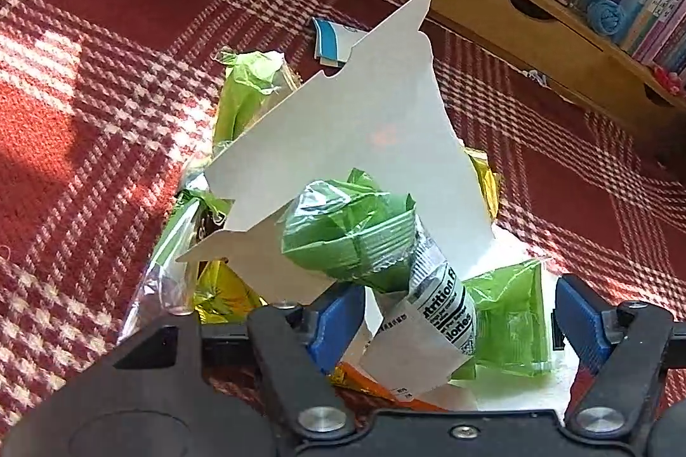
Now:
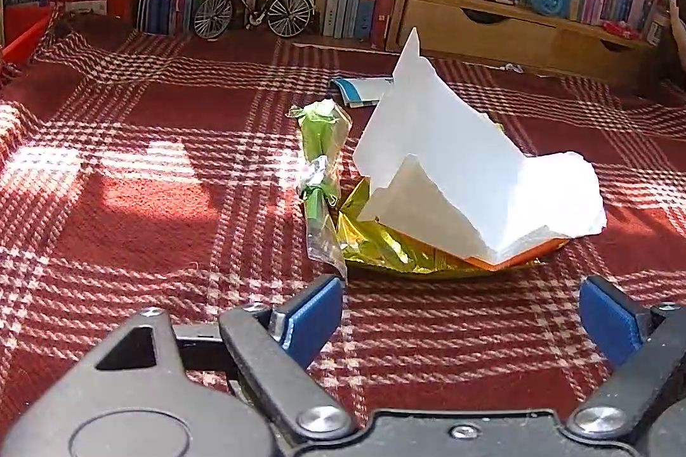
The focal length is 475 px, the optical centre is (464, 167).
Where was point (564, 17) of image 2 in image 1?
[616, 43]
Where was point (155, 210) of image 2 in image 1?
[1, 138]
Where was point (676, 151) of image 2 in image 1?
[679, 248]
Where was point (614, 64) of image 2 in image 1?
[647, 116]
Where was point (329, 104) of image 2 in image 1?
[276, 62]
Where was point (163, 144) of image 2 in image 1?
[59, 40]
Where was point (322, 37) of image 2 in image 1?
out of view
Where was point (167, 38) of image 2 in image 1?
out of view
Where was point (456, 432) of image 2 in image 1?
on the gripper
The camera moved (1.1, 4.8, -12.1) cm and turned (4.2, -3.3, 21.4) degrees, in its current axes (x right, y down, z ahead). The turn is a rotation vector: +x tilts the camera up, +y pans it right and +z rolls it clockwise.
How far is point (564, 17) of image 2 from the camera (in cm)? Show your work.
Same point in image 1: (616, 43)
Lens distortion: too large to triangulate
Estimated depth ≈ 71.0 cm
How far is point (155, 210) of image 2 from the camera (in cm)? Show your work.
Same point in image 1: (1, 138)
Lens distortion: too large to triangulate
Estimated depth ≈ 27.6 cm
